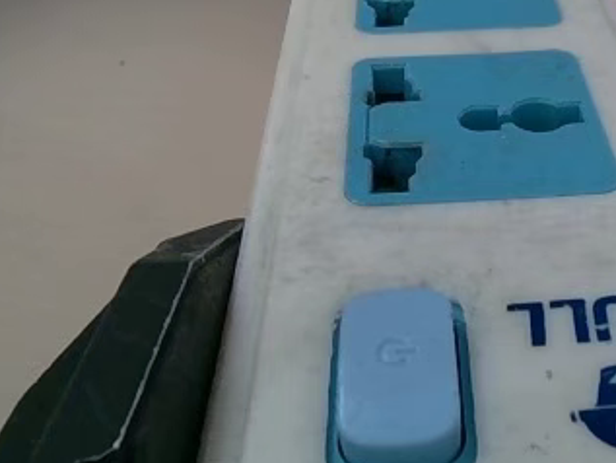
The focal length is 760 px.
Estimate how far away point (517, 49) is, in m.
0.113
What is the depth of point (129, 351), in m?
0.066
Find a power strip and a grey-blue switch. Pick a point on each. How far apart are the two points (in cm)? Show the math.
Power strip: pixel (471, 214), depth ≈ 8.6 cm
Grey-blue switch: pixel (395, 380), depth ≈ 6.7 cm
Offset in the image plane ≈ 1.6 cm
Depth offset = 8.6 − 6.7 = 1.9 cm
Total distance = √(offset in the image plane² + depth offset²) = √(1.6² + 1.9²) = 2.5 cm
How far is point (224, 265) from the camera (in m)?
0.083
